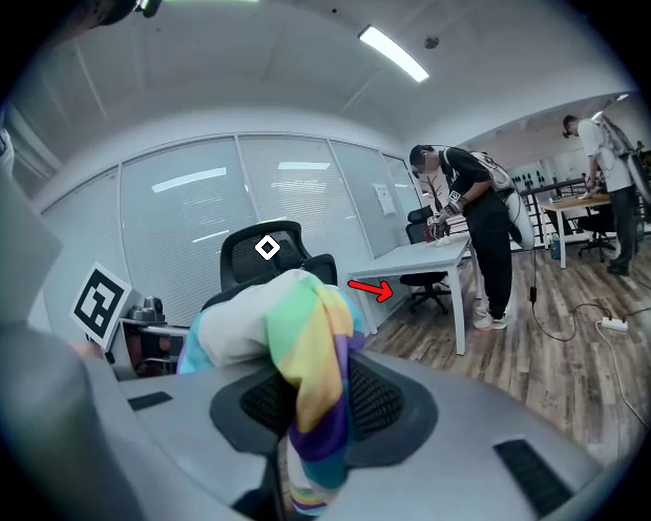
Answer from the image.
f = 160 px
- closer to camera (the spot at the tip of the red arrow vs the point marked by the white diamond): the point marked by the white diamond
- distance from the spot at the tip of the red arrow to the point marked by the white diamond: 1.74 meters
